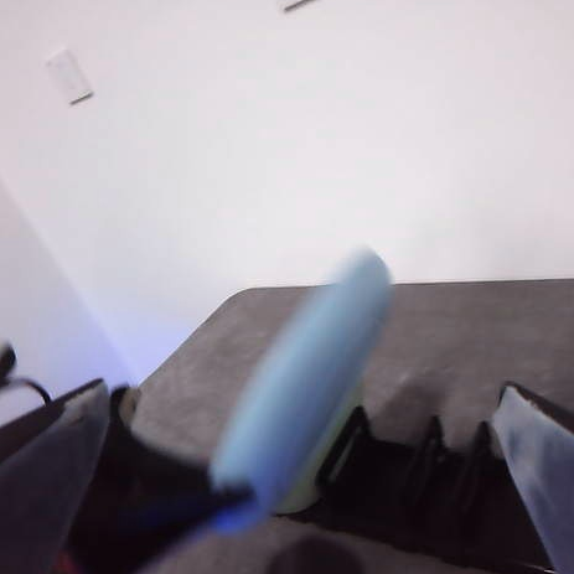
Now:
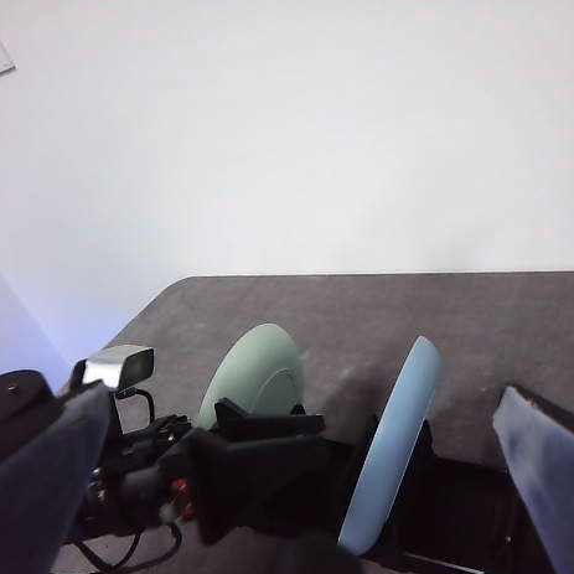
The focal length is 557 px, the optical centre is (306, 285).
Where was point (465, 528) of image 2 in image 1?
[525, 528]
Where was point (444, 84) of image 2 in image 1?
[497, 96]
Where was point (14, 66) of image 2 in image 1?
[92, 92]
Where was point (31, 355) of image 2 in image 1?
[103, 362]
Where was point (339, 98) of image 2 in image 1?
[393, 113]
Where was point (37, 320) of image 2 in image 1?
[109, 329]
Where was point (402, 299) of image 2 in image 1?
[458, 306]
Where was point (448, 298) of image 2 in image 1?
[505, 304]
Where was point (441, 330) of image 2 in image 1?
[499, 336]
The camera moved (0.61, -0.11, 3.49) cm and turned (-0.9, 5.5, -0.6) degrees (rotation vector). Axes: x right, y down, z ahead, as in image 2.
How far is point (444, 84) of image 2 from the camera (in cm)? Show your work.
In image 1: (497, 96)
Lens distortion: small
Without the rotation = (497, 96) rotated by (0.9, -5.5, 0.6) degrees = (442, 93)
Parallax in y = 93 - 84 = 9 px, too small to triangulate
Estimated depth: about 70.1 cm
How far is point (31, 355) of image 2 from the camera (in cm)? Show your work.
In image 1: (103, 362)
Lens distortion: small
Without the rotation = (103, 362) rotated by (0.9, -5.5, 0.6) degrees = (40, 354)
Parallax in x = 40 - 31 = 9 px, too small to triangulate
Estimated depth: about 152.1 cm
